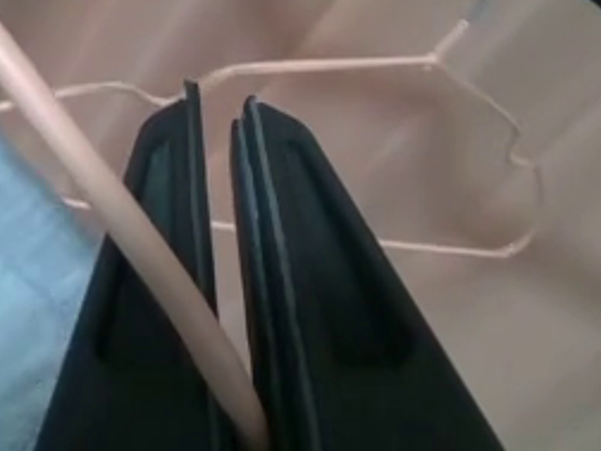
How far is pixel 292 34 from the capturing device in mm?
578

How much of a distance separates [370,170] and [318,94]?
0.074 m

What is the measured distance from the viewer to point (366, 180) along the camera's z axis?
2.062ft

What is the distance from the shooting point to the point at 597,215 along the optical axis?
59.7cm

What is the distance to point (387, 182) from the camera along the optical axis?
2.051 ft

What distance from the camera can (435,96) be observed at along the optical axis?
576 millimetres

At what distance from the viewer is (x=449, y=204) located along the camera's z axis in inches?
24.41

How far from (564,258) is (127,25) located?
38.4 cm

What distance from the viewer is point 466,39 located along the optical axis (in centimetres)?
55.1

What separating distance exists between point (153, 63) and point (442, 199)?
10.05 inches

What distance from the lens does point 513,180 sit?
59.8cm

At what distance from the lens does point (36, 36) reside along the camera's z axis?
65.0 centimetres

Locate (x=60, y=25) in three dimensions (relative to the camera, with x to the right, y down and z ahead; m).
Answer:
(-0.203, -0.171, 0.630)

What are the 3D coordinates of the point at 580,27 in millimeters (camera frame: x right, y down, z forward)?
(179, -130, 532)

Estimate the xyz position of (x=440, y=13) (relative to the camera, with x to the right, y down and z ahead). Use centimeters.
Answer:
(9.4, -14.6, 54.6)
